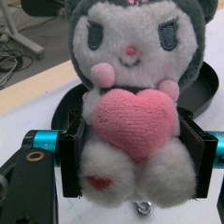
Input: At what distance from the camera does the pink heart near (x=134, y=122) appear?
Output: ~7.1 cm
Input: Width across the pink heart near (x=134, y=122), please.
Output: ~3.0 cm
